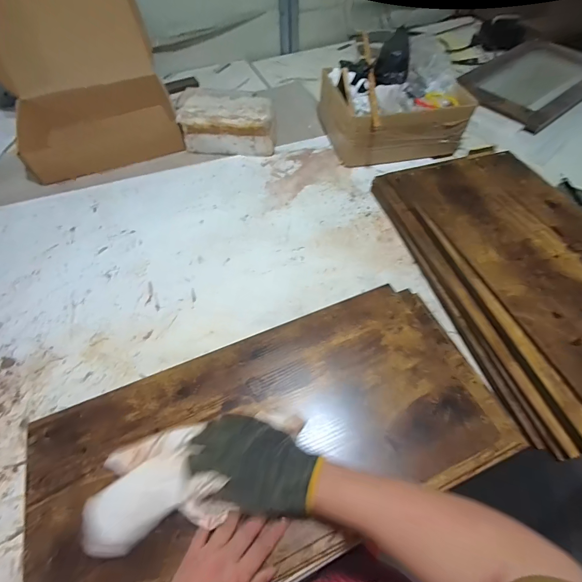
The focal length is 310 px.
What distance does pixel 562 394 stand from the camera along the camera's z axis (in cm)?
40.9

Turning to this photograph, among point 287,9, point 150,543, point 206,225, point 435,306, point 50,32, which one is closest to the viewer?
point 150,543

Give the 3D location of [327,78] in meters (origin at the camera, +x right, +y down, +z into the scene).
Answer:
(0.096, -0.556, 0.832)

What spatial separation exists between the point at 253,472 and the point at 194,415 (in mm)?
136

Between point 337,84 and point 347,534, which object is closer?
point 347,534

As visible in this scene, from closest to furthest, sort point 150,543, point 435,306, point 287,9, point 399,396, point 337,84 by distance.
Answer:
point 150,543 < point 399,396 < point 435,306 < point 337,84 < point 287,9

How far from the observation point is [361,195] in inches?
29.67

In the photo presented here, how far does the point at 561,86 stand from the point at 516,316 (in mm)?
940

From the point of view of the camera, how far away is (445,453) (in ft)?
1.34

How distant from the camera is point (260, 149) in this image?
826mm

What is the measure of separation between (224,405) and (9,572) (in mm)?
311

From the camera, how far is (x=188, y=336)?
54.8 cm

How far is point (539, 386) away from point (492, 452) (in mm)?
112

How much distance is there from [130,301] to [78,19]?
98.5cm

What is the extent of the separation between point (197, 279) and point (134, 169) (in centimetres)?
40.6

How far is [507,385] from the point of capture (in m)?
0.46

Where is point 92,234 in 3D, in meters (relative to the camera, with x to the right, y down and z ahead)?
(-0.432, -0.122, 0.689)

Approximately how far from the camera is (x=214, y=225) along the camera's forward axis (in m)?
0.69

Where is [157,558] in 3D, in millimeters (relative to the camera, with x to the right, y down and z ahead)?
(-151, 302, 349)

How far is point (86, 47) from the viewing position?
1.02 m

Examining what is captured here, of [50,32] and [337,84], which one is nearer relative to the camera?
[337,84]

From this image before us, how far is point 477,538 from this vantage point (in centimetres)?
26.6

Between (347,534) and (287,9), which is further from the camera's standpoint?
(287,9)
